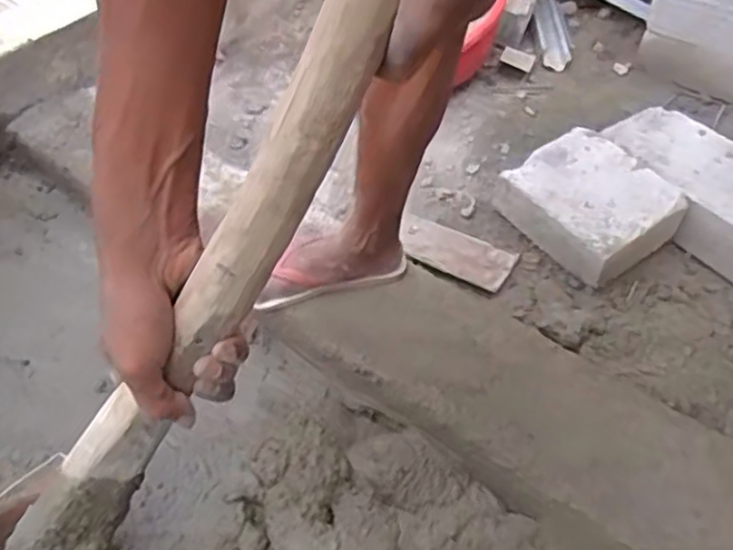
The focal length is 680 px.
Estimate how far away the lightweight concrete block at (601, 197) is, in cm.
114.7
